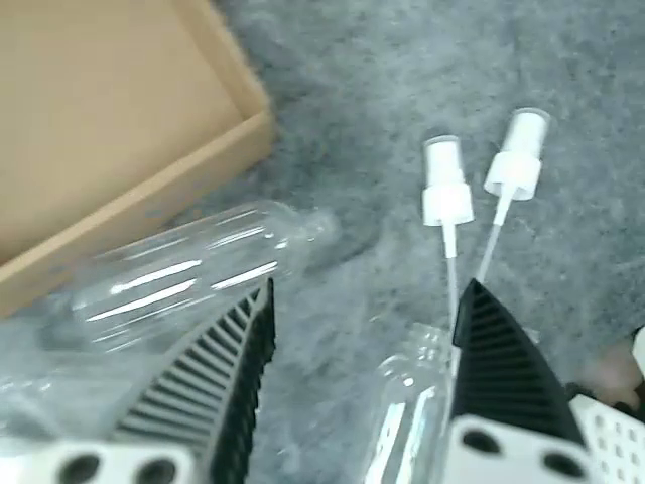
Work out how far the point at [564, 91] is from the camera's viewpoint.
1. 11.6 centimetres
2. 22.2 centimetres
Answer: 2
What is the depth value of the point at [125, 238]?
1. 78.9 centimetres
2. 50.7 centimetres
3. 32.6 centimetres
4. 20.9 centimetres
Answer: 4
From the camera, how far is the point at [413, 207]?
1. 21.8 centimetres
2. 31.0 centimetres
Answer: 1
how far away is the point at [273, 239] from the camera in this shot
1. 37.8 centimetres
2. 12.4 centimetres
3. 7.1 centimetres
4. 21.6 centimetres
Answer: 4
Range to the point at [171, 61]?
1. 11.0 centimetres
2. 22.1 centimetres
Answer: 2
How distant is the point at [125, 238] from the point at [171, 61]?
1. 14.9 centimetres
2. 8.9 centimetres
3. 5.3 centimetres
4. 25.1 centimetres
Answer: 2
What's the spatial distance between the point at [140, 114] and the point at [273, 239]?
1. 4.3 centimetres
2. 2.1 centimetres
3. 8.8 centimetres
Answer: 3
